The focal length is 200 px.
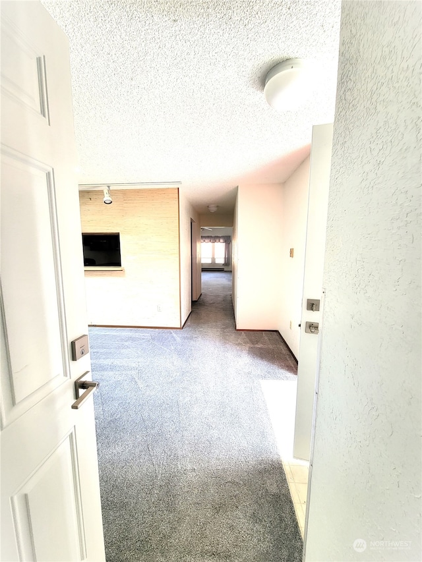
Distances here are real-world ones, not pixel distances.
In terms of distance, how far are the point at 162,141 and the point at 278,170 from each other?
1.65m

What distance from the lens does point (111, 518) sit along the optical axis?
3.67 feet

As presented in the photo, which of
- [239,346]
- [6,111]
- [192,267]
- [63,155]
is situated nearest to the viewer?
[6,111]

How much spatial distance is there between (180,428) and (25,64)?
2.18 meters

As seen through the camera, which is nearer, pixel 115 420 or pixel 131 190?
pixel 115 420

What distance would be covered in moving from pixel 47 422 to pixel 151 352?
8.44ft

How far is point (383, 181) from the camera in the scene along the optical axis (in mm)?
454

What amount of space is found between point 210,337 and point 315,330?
2.44 m

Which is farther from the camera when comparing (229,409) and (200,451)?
(229,409)

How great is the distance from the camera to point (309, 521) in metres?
0.81

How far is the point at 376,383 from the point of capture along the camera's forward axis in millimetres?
456

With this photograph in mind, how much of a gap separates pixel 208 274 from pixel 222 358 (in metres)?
9.52

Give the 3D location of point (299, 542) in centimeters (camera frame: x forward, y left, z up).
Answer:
(102, -45, -132)

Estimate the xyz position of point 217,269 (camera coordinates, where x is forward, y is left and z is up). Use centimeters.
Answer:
(1321, -45, 78)

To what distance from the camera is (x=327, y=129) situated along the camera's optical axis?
1202mm

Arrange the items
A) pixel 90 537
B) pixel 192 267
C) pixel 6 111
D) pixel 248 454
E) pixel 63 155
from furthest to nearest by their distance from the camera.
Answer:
pixel 192 267, pixel 248 454, pixel 90 537, pixel 63 155, pixel 6 111

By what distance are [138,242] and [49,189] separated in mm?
3261

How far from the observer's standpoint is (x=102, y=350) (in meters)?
3.10

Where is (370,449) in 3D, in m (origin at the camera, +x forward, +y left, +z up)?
(0.46, -0.37, -0.39)

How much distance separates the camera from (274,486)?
127 cm

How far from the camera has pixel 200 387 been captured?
2240 millimetres

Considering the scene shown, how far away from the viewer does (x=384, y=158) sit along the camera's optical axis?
1.49 feet

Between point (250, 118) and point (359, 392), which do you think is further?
point (250, 118)
